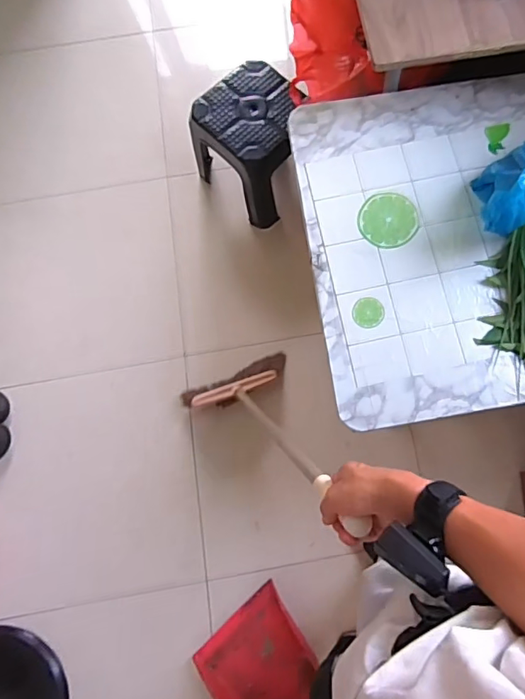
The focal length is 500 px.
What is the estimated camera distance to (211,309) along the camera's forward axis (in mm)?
1504

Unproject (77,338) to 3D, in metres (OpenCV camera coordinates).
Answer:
(-0.525, -0.038, 1.554)

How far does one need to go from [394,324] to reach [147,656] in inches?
45.26

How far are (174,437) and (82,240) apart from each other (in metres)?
0.667

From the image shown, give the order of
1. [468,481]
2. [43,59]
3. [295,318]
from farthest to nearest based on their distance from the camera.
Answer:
1. [43,59]
2. [295,318]
3. [468,481]

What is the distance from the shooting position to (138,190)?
170.1cm

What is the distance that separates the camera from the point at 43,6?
1.925 meters

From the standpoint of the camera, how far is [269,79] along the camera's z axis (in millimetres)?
1331

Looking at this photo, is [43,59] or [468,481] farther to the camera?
[43,59]

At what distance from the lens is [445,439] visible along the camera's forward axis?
1.303 m

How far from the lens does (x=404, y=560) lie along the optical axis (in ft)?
1.494

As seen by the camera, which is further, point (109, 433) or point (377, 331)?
point (109, 433)

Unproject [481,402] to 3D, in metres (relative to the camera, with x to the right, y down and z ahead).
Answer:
(0.381, 0.092, 0.823)

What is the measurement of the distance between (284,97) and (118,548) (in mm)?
1339

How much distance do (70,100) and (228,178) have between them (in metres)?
0.673

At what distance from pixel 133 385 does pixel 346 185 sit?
93.2cm

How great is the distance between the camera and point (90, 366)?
1546 millimetres

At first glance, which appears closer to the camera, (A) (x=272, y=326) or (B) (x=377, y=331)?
(B) (x=377, y=331)

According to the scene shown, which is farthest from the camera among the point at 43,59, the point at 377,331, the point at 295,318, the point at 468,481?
the point at 43,59

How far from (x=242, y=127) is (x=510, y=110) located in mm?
669

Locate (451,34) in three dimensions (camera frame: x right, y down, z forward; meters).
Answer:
(0.305, -0.509, 0.746)

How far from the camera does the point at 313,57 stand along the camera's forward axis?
3.806 ft

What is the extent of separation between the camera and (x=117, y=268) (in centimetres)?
155.5
